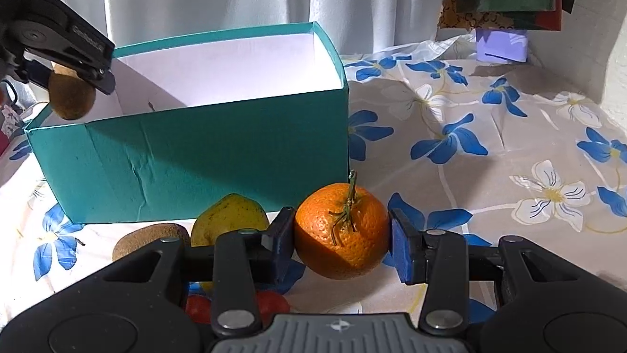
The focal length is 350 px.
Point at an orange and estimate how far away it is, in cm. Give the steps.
Position in the image: (343, 235)
Edge pixels: (298, 254), (386, 208)
Span in the image = sqrt((386 - 298)^2 + (254 - 208)^2) = 99 px
True span: about 3.6 cm
Distance = focal length * true span / span in the image = 350 * 3.6 / 99 = 12.7 cm
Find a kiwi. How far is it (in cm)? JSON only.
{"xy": [71, 98], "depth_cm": 21.2}
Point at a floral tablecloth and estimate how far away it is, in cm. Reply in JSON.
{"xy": [548, 154], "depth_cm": 35.9}
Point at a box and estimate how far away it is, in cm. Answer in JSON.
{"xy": [222, 154], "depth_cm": 25.6}
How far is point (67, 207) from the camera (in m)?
0.26
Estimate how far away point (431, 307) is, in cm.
6.0
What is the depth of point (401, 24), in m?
0.61
